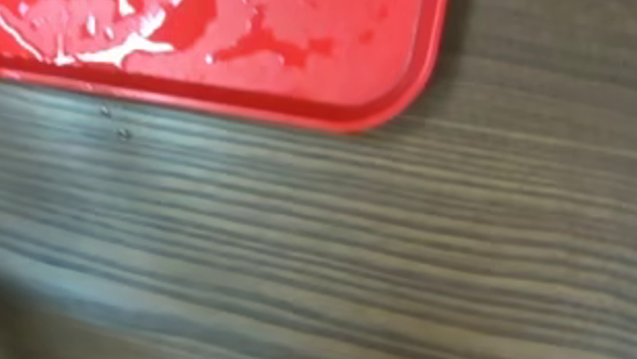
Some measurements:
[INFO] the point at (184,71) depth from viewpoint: 15.1 inches.
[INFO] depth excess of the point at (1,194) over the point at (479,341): 2.3 inches.
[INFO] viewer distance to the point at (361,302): 14.3 inches.
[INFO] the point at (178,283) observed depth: 15.2 inches.
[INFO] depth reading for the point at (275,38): 14.6 inches.
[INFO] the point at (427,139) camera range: 14.1 inches.
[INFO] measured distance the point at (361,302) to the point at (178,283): 4.2 inches.
